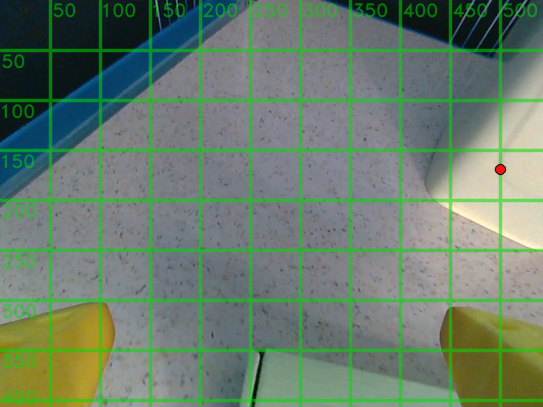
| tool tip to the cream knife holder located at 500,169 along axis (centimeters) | 15.7 |
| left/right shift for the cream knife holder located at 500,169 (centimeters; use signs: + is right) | 16.1 |
